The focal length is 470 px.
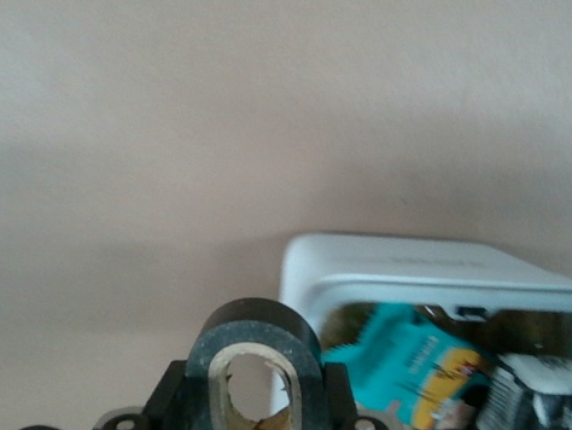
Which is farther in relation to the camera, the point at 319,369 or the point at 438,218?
the point at 438,218

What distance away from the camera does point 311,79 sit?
0.286m

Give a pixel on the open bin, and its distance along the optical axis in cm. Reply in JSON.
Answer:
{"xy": [378, 266], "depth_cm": 20.4}

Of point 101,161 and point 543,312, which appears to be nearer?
point 543,312

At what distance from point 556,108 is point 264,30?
192 millimetres

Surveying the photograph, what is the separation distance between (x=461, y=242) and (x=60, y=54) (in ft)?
0.902

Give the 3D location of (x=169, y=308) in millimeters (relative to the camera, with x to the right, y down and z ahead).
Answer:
(-77, 62, 306)

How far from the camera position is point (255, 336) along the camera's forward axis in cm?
14.1

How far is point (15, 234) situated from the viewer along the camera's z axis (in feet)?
0.951

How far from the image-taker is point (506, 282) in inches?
7.36

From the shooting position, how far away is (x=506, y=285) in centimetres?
18.5

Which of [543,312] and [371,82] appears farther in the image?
[371,82]

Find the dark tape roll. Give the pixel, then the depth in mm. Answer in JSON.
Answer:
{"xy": [260, 317], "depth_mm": 143}

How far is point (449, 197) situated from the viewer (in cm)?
30.6

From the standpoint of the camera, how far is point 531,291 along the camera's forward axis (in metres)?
0.183

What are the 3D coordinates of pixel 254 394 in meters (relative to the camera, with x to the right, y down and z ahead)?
(-0.022, 0.125, 0.321)

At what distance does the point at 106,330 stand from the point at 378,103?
0.228 meters

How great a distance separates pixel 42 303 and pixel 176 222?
0.103 meters

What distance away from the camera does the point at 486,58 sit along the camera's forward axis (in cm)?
29.2

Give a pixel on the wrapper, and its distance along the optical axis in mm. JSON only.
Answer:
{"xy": [558, 423], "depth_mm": 180}
